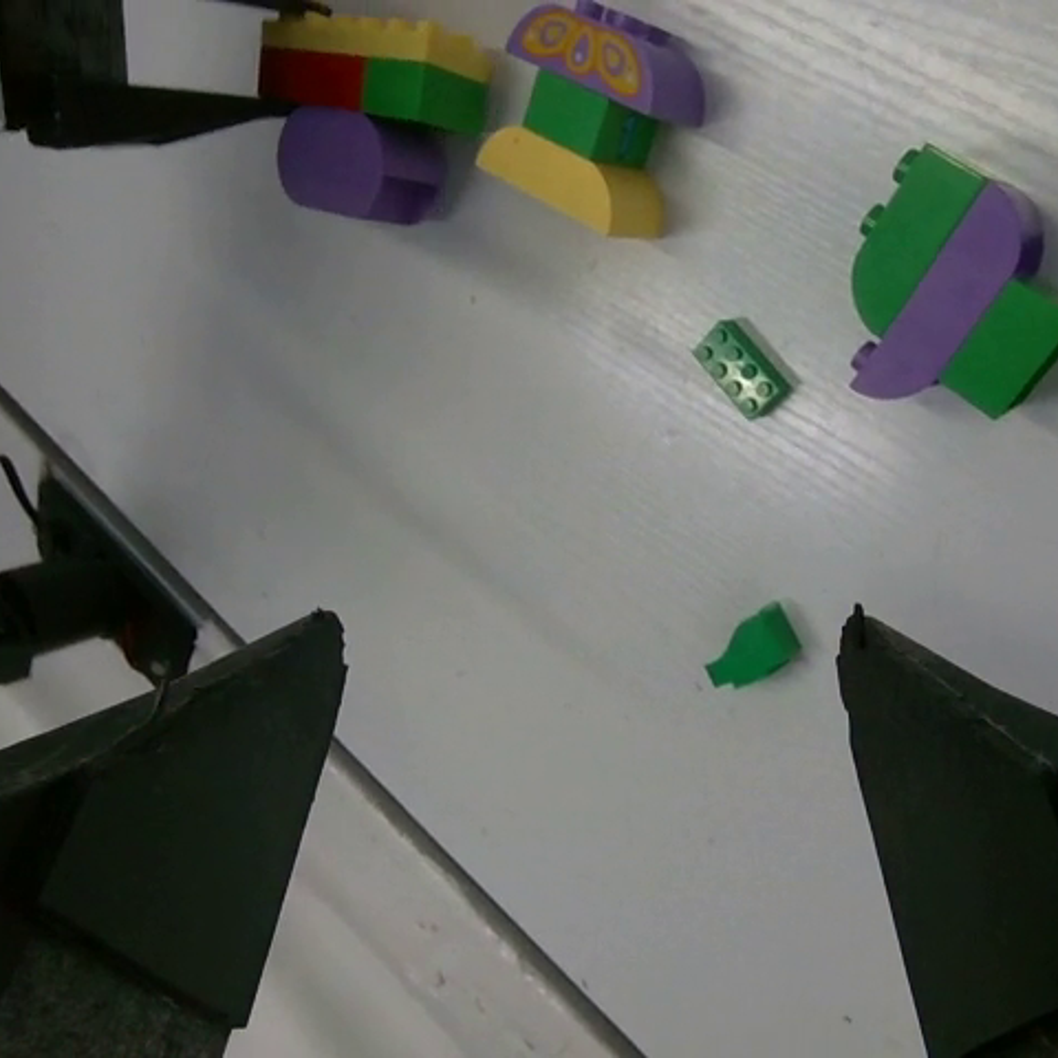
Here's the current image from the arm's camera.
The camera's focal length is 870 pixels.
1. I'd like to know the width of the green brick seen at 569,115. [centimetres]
2 centimetres
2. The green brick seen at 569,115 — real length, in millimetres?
42 millimetres
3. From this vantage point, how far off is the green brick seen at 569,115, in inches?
11 inches
